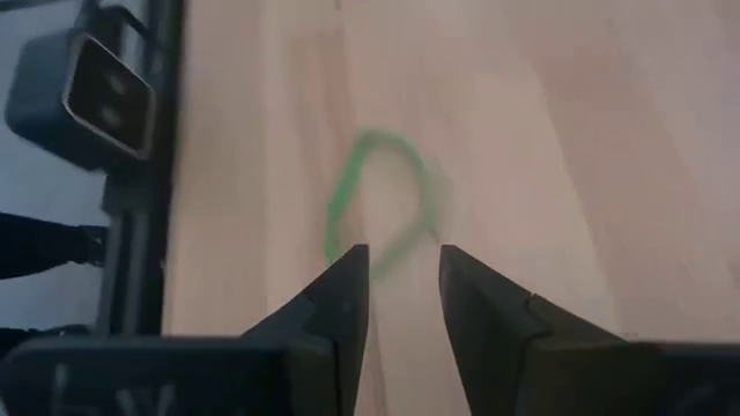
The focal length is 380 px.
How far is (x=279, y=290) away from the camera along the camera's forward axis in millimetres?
164

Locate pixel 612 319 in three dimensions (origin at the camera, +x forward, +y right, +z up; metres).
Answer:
(0.146, 0.094, -0.044)

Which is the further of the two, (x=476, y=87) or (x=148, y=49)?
(x=148, y=49)

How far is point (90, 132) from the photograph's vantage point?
0.496 feet

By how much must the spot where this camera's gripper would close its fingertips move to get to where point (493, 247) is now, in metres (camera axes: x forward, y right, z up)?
(0.051, 0.042, 0.001)

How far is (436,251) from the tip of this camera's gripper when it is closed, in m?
0.056

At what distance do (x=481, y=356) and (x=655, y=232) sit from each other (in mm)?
123

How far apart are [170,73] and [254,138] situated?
7.1 centimetres

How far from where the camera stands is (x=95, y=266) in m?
0.182

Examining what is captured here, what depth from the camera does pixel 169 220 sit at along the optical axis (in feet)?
0.604

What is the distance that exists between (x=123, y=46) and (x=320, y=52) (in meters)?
0.101

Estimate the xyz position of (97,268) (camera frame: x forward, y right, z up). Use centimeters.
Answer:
(18.1, -13.1, -2.9)

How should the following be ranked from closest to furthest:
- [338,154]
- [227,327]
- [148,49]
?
[227,327], [338,154], [148,49]

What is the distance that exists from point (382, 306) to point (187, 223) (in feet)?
0.331

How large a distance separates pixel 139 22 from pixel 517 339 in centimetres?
26.5

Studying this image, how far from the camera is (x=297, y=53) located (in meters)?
0.209

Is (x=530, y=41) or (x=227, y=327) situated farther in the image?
(x=530, y=41)

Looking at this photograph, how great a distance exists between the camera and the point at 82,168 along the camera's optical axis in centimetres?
16.9

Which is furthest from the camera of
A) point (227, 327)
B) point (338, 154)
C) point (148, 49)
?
point (148, 49)

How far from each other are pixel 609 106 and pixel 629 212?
0.173 ft

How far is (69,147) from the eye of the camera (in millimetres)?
153

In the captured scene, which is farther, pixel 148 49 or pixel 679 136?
pixel 148 49

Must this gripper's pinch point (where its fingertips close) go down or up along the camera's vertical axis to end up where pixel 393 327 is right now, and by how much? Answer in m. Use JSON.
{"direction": "down", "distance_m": 0.030}

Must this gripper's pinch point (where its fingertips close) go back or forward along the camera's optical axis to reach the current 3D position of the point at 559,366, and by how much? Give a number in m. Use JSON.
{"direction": "back", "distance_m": 0.055}

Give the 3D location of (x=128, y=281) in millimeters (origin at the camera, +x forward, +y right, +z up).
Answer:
(171, -109, -34)

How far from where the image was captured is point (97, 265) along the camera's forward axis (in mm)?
181

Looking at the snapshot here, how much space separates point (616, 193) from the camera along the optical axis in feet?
0.534
